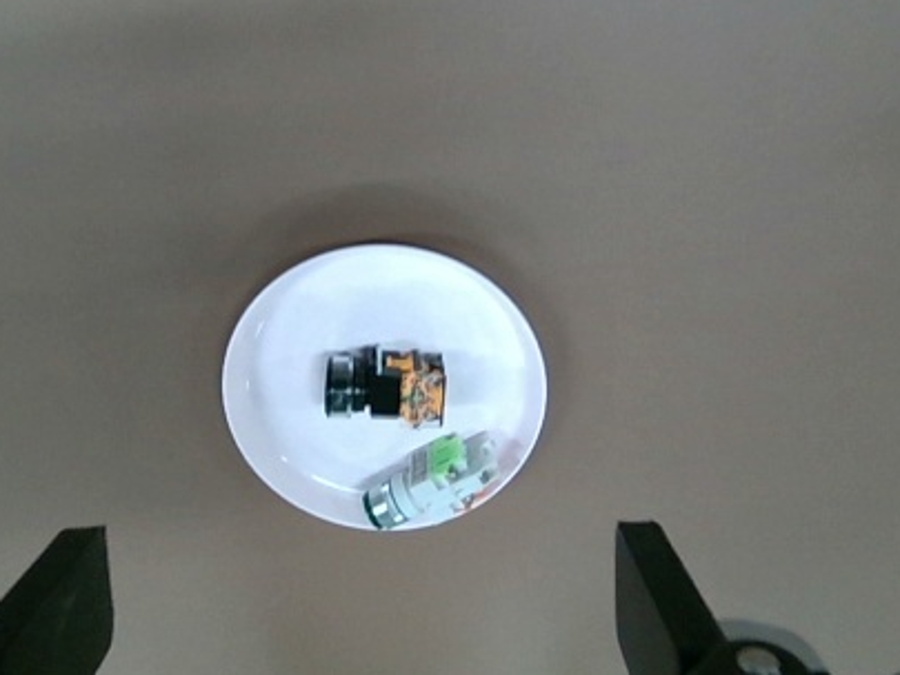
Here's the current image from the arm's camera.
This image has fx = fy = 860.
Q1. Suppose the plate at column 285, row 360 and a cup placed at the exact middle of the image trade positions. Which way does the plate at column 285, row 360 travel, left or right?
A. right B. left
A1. A

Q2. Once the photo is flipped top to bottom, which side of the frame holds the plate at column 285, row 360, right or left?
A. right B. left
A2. B

